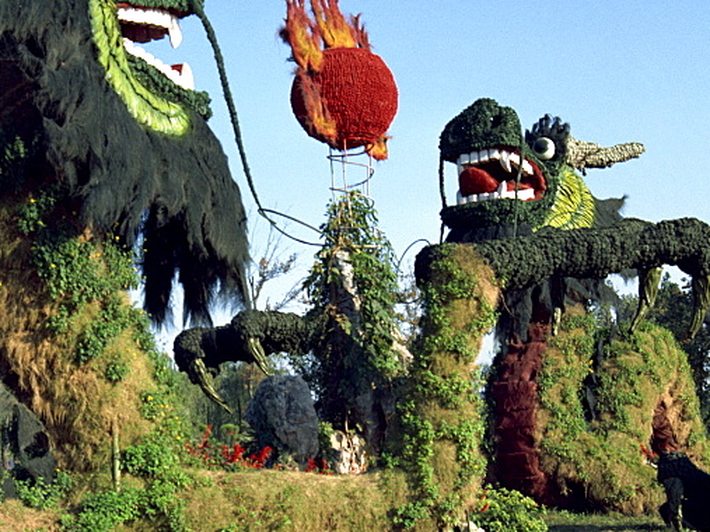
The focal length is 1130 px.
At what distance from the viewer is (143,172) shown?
33.4 ft

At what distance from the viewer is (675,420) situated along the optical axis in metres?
16.9

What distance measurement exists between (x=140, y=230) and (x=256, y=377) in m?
15.5

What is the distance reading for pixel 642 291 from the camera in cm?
1204

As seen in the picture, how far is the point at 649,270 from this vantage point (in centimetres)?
1194

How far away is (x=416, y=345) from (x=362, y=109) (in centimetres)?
359

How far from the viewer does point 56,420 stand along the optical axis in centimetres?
1009

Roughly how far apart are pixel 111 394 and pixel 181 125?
2.77 meters

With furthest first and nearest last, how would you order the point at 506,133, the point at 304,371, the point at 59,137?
1. the point at 304,371
2. the point at 506,133
3. the point at 59,137

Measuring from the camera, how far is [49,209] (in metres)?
10.1

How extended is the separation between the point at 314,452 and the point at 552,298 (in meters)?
4.02

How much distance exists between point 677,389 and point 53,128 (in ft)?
36.0

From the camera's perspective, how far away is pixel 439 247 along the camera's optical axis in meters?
11.7

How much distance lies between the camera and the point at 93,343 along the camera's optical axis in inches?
394

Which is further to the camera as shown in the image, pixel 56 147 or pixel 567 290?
pixel 567 290

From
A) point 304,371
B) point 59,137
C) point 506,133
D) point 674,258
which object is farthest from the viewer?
point 304,371

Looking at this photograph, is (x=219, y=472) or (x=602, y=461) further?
(x=602, y=461)

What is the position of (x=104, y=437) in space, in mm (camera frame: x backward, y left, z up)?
(-10006, 2250, -1541)

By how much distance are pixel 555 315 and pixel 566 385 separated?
981mm

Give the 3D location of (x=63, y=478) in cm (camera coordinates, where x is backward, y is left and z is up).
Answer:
(-986, 258, -188)

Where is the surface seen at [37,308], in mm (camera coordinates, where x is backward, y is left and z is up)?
(-10114, 2902, -391)

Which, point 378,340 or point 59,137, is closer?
point 59,137

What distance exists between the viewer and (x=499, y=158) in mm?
14885
